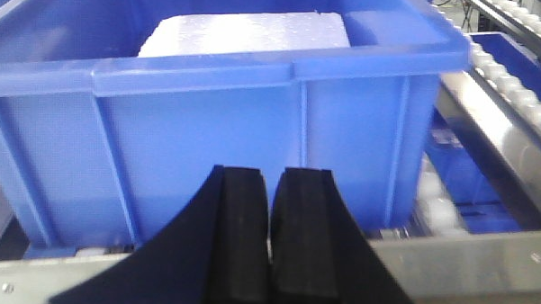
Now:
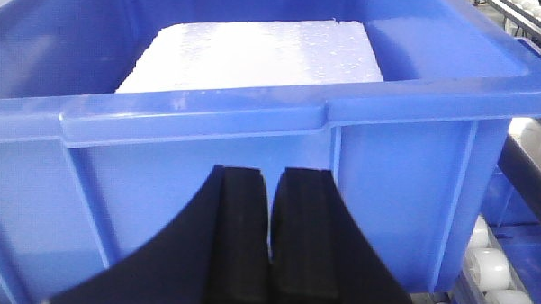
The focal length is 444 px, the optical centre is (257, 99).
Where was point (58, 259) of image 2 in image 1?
[82, 198]
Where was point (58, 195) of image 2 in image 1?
[85, 142]
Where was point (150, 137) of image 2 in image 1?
[160, 88]
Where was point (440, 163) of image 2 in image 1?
[386, 114]
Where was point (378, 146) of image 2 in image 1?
[336, 99]
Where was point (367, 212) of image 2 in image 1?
[331, 156]
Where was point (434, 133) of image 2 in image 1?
[379, 89]
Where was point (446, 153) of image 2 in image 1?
[390, 105]
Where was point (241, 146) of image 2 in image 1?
[230, 99]
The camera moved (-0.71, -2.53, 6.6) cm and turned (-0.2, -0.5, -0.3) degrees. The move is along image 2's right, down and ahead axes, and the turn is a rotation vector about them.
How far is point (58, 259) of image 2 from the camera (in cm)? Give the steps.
Match in image 1: (82, 198)
Lens distortion: small
With the camera's turn undone = (82, 198) rotated by (0.2, 0.5, 0.3) degrees = (86, 195)
Disparity in y = 195 - 259 = -64 px
Pixels from centre = 195 - 99 = 96 px
Depth = (focal length · move down - pixels from centre · move ahead) / disparity = (444 · (-2.53) - 96 · 6.6) / (-64) = (-1123.32 - 633.6) / (-64) = -1756.92 / (-64) = 27.5 cm
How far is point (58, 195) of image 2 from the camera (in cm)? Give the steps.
Match in image 1: (85, 142)
Lens distortion: small
With the camera's turn undone = (85, 142) rotated by (0.2, 0.5, 0.3) degrees = (89, 139)
Disparity in y = 139 - 195 = -56 px
Pixels from centre = 139 - 99 = 40 px
Depth = (focal length · move down - pixels from centre · move ahead) / disparity = (444 · (-2.53) - 40 · 6.6) / (-56) = (-1123.32 - 264) / (-56) = -1387.32 / (-56) = 24.8 cm
